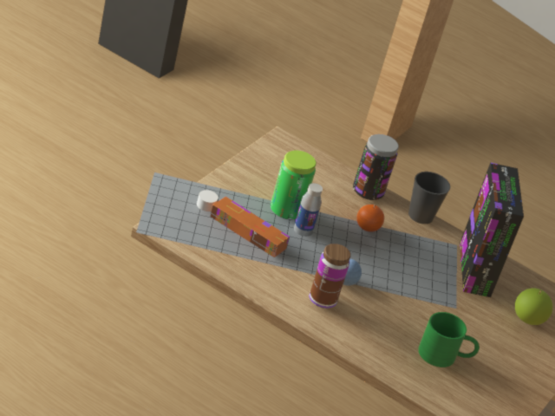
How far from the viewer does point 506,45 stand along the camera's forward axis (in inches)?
209.88

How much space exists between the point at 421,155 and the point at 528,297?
164.1cm

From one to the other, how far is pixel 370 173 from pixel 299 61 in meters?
1.734

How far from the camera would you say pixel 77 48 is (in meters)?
4.699

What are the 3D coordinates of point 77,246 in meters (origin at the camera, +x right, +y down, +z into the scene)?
(-0.544, 0.105, 3.933)

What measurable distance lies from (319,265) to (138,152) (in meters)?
1.510

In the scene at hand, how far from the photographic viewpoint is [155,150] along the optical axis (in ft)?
14.283

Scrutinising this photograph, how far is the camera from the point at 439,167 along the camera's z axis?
15.118 ft

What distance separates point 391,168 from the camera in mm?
3261

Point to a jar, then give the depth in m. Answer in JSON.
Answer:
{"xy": [292, 184], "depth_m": 3.116}

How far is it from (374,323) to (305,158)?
0.405m

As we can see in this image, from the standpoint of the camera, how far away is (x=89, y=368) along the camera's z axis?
358.3 cm

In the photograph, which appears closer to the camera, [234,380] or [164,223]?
[164,223]

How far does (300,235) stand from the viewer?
3147 mm

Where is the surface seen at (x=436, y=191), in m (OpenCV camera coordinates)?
(0.362, -0.038, 3.286)

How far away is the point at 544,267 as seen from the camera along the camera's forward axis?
14.153ft

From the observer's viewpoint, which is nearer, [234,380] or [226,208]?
[226,208]

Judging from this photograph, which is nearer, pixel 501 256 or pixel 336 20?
pixel 501 256
